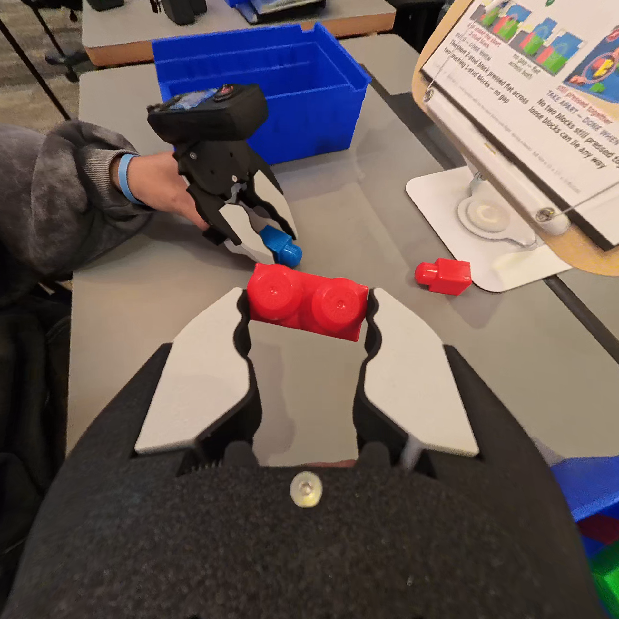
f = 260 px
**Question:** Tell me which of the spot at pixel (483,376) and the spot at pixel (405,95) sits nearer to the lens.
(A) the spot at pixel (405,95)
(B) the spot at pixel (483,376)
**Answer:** B

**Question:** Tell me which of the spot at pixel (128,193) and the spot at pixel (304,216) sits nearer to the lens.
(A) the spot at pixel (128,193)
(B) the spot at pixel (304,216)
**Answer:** A

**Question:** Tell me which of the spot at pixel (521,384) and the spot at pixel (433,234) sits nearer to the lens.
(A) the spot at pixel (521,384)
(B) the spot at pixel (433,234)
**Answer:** A

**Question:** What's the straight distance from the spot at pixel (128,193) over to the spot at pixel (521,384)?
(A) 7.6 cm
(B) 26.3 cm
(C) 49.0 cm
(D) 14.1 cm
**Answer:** C

